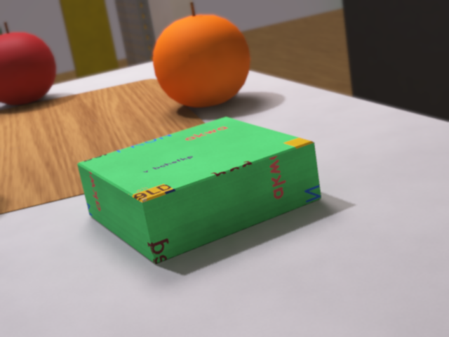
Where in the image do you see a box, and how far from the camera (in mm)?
[199, 185], 297 mm

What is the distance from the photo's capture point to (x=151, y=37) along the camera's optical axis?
11.743ft

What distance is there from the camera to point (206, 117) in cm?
50.5

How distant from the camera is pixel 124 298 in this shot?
0.27 m

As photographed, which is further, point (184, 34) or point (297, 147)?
point (184, 34)

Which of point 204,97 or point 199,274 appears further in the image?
point 204,97

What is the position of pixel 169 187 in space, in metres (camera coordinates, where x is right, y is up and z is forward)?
(-0.022, -0.008, 0.294)

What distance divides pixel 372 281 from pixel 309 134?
185 mm

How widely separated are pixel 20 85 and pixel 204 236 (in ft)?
1.22

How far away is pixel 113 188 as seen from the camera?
12.28 inches

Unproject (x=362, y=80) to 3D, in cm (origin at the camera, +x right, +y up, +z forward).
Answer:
(54.8, 35.0, 288.5)

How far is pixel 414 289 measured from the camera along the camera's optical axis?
244mm

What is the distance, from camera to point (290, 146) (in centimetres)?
32.0

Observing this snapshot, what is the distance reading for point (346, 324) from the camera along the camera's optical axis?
23.1 centimetres

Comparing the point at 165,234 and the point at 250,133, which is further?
the point at 250,133

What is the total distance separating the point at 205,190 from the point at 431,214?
0.09 metres

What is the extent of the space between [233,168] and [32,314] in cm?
9.9

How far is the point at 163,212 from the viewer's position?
29.1 centimetres
